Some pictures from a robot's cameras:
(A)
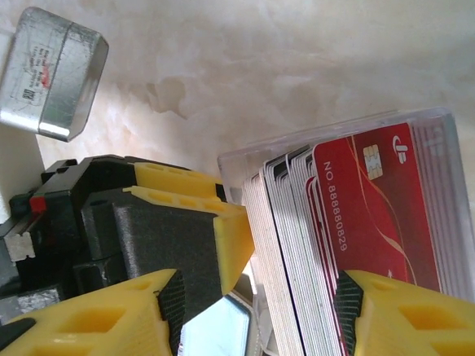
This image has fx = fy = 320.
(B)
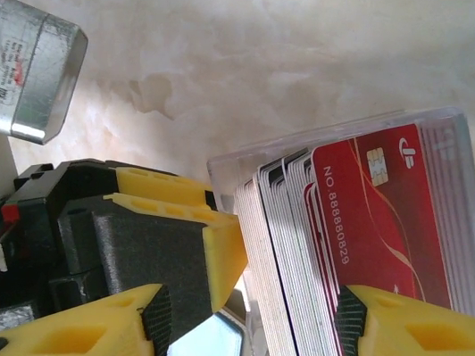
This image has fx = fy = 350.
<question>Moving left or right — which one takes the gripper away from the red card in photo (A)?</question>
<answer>left</answer>
